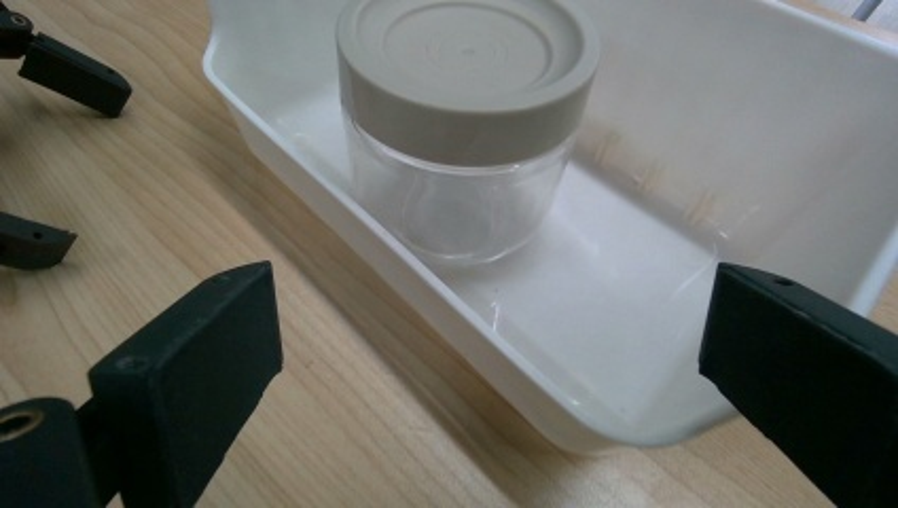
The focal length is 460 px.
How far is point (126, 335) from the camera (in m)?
0.173
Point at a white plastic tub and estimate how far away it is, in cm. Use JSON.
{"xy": [733, 166], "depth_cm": 18.8}
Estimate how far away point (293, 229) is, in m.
0.204
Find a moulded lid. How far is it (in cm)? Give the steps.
Pixel: (467, 73)
Edges: (342, 82), (589, 82)
Apparent size = 589 - 342 = 247 px
True size ≈ 6.9 cm
Depth = focal length * true size / apparent size = 460 * 6.9 / 247 = 12.9 cm
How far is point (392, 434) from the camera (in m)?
0.157
